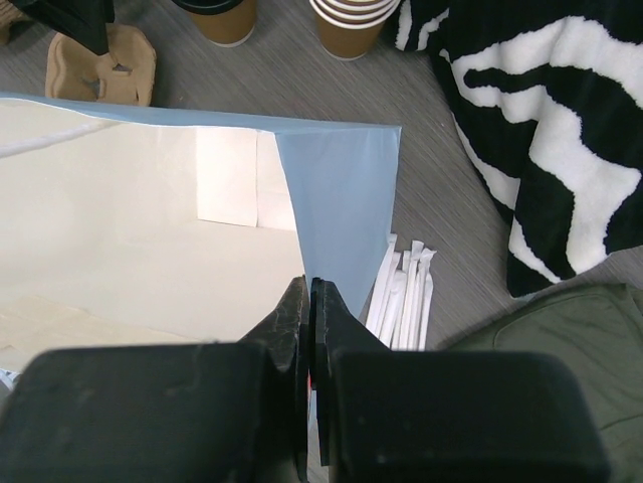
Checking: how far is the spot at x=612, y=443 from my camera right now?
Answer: 40.4 cm.
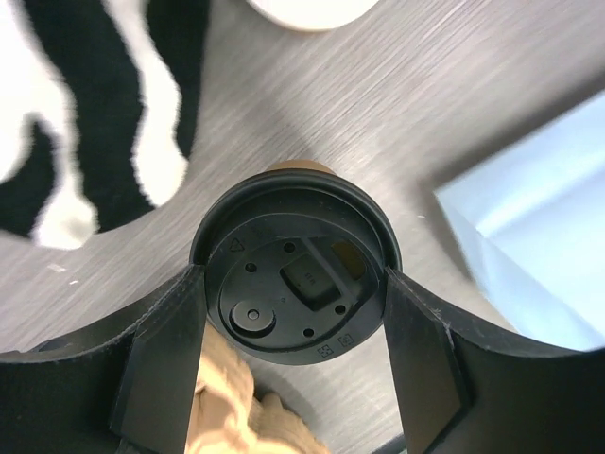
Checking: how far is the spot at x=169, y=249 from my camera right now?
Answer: 30.5 cm.
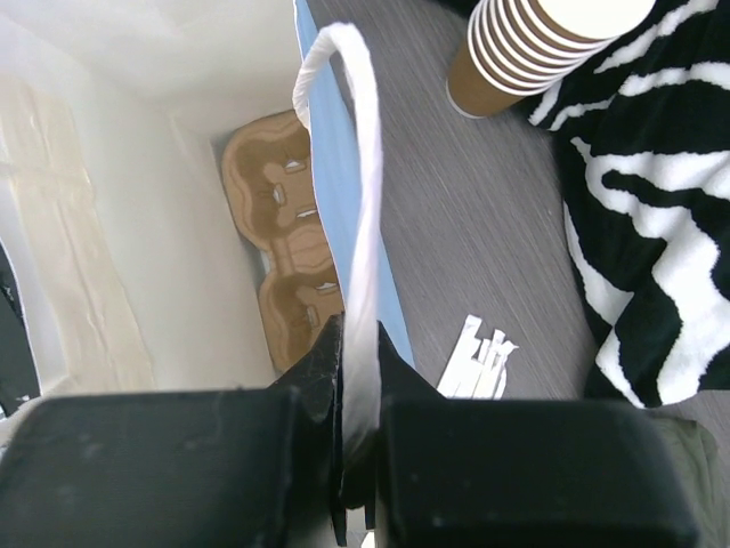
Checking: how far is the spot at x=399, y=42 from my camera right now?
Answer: 43.4 cm.
